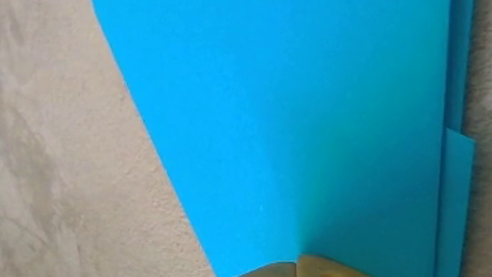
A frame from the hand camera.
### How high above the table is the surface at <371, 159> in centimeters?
Its height is 0.0 centimetres.

